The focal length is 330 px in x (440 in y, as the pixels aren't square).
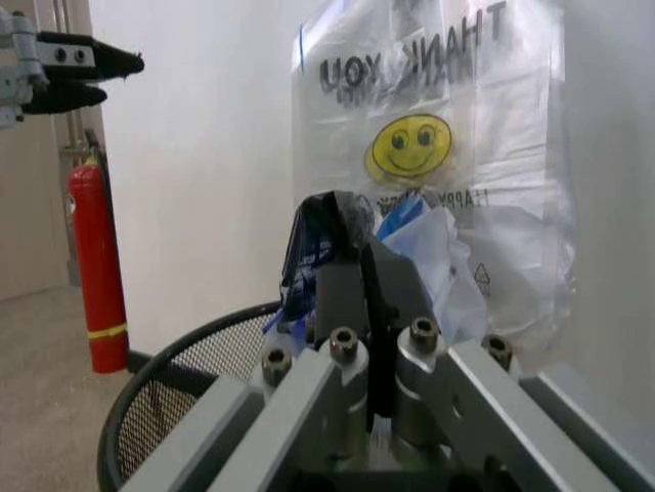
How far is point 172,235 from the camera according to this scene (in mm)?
742

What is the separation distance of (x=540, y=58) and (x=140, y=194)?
0.790 m

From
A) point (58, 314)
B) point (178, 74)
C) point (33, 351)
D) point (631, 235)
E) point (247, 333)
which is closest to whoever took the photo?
point (247, 333)

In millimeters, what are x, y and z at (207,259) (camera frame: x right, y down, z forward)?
(-248, 18, 699)

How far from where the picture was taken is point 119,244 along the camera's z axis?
844 mm

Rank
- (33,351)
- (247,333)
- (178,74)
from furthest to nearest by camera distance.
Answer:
(33,351)
(178,74)
(247,333)

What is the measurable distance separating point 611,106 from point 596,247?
0.119 meters

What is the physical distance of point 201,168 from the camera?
2.217ft

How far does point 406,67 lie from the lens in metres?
0.430

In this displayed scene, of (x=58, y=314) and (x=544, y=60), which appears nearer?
(x=544, y=60)

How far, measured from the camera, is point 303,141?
0.485 m

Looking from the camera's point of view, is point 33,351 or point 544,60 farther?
point 33,351

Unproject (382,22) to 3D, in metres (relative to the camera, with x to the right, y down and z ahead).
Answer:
(0.077, -0.228, 0.445)

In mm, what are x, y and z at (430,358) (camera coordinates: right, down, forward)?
(27, 21, 86)

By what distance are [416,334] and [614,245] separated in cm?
42.5

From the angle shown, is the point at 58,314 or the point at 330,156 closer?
the point at 330,156

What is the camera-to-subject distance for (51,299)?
1.598 metres

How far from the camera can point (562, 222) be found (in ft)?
1.034

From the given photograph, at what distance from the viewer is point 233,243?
2.155ft

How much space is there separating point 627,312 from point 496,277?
0.568 ft

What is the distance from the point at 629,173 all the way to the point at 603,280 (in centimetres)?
9.3

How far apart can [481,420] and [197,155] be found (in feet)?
2.285

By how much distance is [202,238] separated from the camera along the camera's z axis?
2.291 feet
